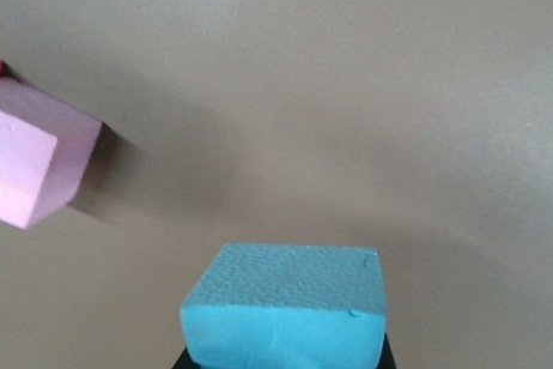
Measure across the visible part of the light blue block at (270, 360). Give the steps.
Real size ~ 5.2 cm
Opposite edges: (194, 360), (377, 360)
Apparent size = 377 - 194 = 183 px
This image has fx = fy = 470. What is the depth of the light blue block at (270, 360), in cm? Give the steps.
Distance = focal length * real size / apparent size = 470 * 5.2 / 183 = 13.4 cm
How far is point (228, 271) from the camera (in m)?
0.15
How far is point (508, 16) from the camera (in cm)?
28.8
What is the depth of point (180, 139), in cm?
30.9
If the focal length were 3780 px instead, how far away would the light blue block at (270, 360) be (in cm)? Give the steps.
Distance = focal length * real size / apparent size = 3780 * 5.2 / 183 = 107.4 cm
